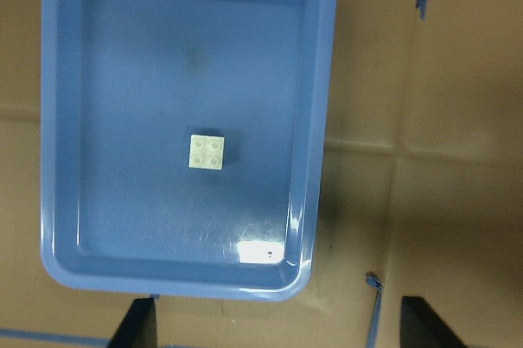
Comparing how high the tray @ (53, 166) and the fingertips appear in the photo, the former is higher.
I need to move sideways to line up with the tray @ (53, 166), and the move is 0.201 m left.
